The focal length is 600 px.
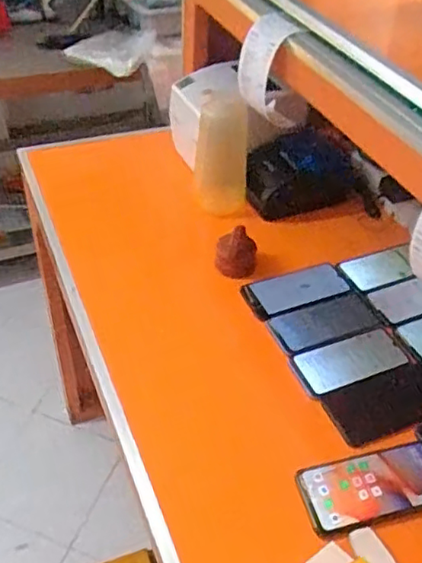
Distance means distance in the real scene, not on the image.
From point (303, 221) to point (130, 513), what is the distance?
813mm

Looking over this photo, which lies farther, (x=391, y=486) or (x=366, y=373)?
(x=366, y=373)

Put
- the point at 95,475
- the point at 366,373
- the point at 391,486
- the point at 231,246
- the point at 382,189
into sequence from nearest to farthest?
1. the point at 391,486
2. the point at 366,373
3. the point at 231,246
4. the point at 382,189
5. the point at 95,475

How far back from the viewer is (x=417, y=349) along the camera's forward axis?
82.6 centimetres

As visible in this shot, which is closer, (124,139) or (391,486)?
(391,486)

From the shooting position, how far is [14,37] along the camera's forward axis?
5.540 feet

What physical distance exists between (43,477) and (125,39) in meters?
1.154

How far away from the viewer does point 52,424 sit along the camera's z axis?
1664mm

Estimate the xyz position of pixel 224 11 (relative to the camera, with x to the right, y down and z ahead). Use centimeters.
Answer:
(2.2, -45.5, 99.3)

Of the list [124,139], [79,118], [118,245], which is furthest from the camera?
[79,118]

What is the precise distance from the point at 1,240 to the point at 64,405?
1.962ft

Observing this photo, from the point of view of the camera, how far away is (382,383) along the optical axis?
2.595 ft

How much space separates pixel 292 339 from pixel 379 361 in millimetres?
120

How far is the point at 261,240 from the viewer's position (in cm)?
107.4

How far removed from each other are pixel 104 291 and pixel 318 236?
1.856 ft

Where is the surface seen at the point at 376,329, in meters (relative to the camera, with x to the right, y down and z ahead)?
(0.235, 0.067, 0.846)

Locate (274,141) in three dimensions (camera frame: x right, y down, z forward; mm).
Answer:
(111, -244, 1036)

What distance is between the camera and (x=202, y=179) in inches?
41.99

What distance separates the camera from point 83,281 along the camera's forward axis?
1.398m

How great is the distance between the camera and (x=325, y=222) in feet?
3.477

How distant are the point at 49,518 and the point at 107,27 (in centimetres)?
124.7

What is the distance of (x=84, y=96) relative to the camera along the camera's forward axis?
1.696m

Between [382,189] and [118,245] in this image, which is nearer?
[382,189]
